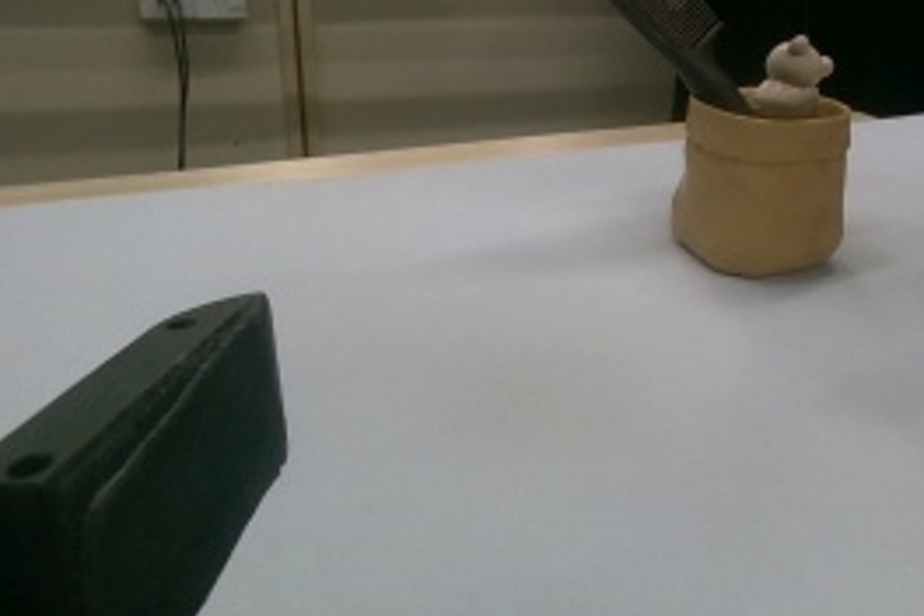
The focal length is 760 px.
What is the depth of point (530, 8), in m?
1.617
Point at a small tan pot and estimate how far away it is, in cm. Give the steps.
Pixel: (757, 197)
Edges: (680, 187), (841, 187)
Apparent span = 841 − 680 = 161 px
Actual span ≈ 7.6 cm
Depth = focal length × actual span ÷ apparent span = 760 × 7.6 ÷ 161 = 35.9 cm
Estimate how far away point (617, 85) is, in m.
1.789
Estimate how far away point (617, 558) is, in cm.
20.7
